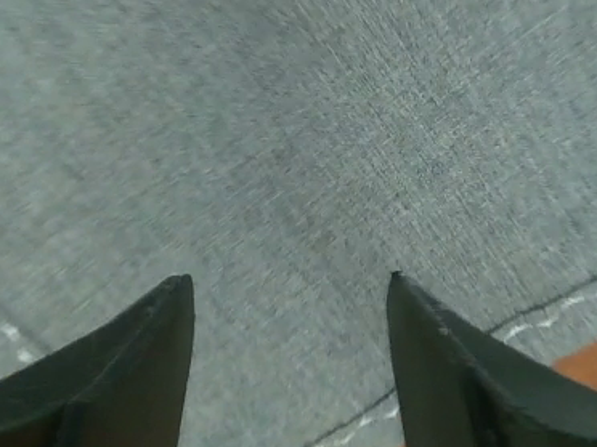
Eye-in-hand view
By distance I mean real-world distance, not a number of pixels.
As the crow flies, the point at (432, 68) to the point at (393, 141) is 1 inch.
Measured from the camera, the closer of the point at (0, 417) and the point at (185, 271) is the point at (0, 417).
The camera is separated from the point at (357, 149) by 9 inches.
